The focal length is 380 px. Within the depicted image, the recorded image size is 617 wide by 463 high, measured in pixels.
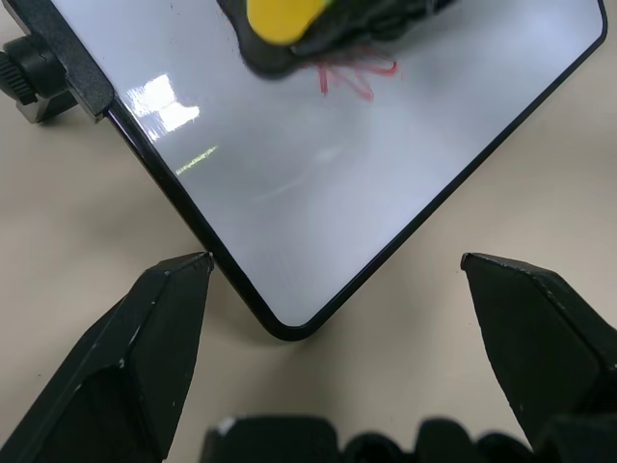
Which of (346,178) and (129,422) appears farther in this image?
(346,178)

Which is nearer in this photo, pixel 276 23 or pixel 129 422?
pixel 129 422

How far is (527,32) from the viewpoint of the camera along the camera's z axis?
188 mm

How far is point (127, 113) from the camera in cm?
10.8

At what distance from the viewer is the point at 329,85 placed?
13.6 cm

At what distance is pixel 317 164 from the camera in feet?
0.432

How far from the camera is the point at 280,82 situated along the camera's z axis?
12.8cm

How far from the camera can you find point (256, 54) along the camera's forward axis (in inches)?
4.75

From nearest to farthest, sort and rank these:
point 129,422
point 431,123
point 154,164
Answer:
point 129,422 < point 154,164 < point 431,123

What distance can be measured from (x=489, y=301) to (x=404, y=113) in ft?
0.281

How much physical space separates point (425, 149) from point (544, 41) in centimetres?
10.9

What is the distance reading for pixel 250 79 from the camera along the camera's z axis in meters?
0.123

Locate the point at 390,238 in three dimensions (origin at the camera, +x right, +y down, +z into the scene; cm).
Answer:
(3.0, 0.2, 14.1)

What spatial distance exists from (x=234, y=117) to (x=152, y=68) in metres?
0.027

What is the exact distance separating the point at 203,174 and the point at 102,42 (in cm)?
4.5

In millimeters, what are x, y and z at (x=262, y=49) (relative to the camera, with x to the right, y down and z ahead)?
(-14, -58, 119)

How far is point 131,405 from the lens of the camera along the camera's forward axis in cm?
6.1
